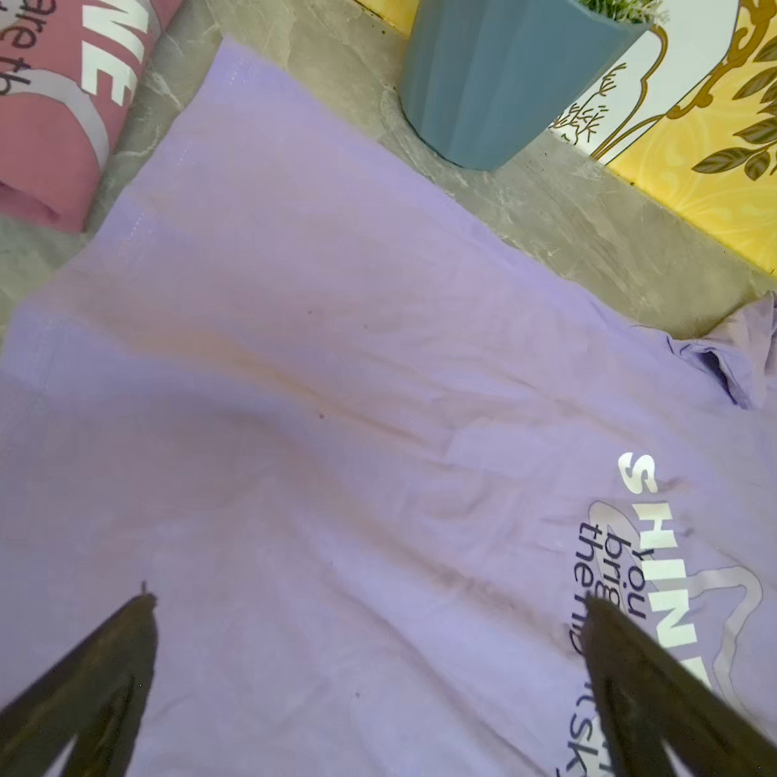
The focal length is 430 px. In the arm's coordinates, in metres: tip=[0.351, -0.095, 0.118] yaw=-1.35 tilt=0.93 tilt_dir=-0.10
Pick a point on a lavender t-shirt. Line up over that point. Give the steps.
Lavender t-shirt: pixel (309, 414)
Spot straight below the gripper: (266, 595)
Gap right in the image ≈ 0.016 m
Gap up in the image ≈ 0.080 m
Image right, in the arm's axes = (cos(yaw), sin(yaw)) = (cos(-1.35), sin(-1.35)) = (0.219, -0.976)
Image up, in the arm's axes = (-sin(yaw), cos(yaw)) = (0.976, 0.219)
Move = gap right × image right + gap up × image up = 0.016 × (0.219, -0.976) + 0.080 × (0.976, 0.219) = (0.082, 0.002) m
Target = tip + move = (0.351, -0.095) + (0.082, 0.002) = (0.433, -0.093) m
Distance to move = √(0.082² + 0.002²) = 0.082 m
Lined up to begin with (within 0.02 m)? 0.082 ≥ 0.02, so no
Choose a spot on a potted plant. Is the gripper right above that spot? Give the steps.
Potted plant: pixel (503, 60)
Spot straight below the gripper: (266, 595)
Gap right in the image ≈ 0.100 m
Gap up in the image ≈ 0.267 m
Image right, in the arm's axes = (cos(yaw), sin(yaw)) = (cos(-1.35), sin(-1.35)) = (0.219, -0.976)
Image up, in the arm's axes = (-sin(yaw), cos(yaw)) = (0.976, 0.219)
Move = gap right × image right + gap up × image up = 0.100 × (0.219, -0.976) + 0.267 × (0.976, 0.219) = (0.282, -0.039) m
Target = tip + move = (0.351, -0.095) + (0.282, -0.039) = (0.633, -0.134) m
Distance to move = √(0.282² + (-0.039)²) = 0.285 m
Lined up (within 0.02 m)? 0.285 ≥ 0.02, so no
